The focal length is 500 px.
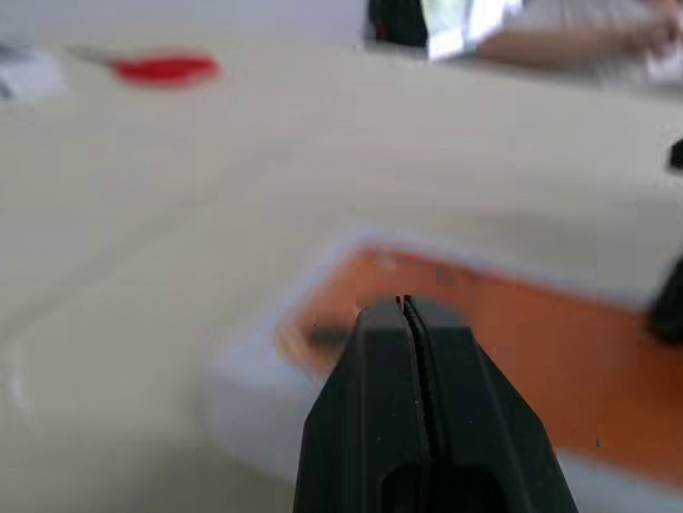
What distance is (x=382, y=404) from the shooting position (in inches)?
2.46

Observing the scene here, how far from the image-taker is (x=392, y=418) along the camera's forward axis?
61 millimetres

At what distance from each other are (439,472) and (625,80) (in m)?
1.047

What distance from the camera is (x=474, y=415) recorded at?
2.41 inches

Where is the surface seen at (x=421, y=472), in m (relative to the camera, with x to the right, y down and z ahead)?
(0.009, 0.025, 0.057)

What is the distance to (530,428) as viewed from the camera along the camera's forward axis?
0.063 meters

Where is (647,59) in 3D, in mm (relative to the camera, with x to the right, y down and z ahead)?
(560, -361, 881)

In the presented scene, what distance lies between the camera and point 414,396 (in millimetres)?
64

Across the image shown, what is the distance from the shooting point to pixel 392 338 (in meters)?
0.075

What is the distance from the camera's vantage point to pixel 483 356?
2.79 inches

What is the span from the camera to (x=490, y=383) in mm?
67

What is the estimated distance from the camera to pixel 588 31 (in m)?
0.899

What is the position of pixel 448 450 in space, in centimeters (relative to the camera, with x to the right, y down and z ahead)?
(1.3, 2.3, 5.7)
